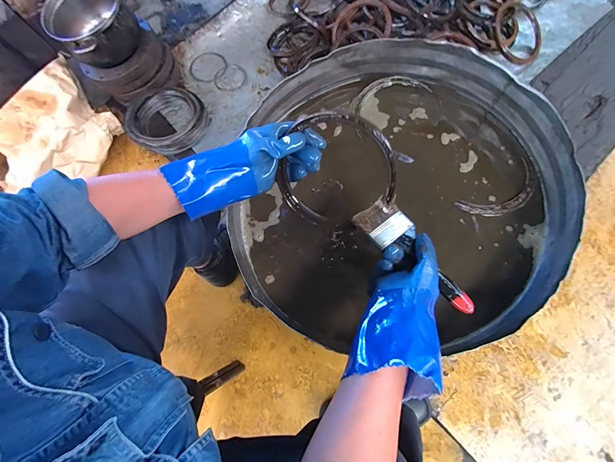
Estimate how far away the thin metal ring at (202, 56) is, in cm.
99.6
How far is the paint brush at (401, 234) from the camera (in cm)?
41.6
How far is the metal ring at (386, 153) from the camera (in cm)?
44.0
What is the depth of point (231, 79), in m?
0.974
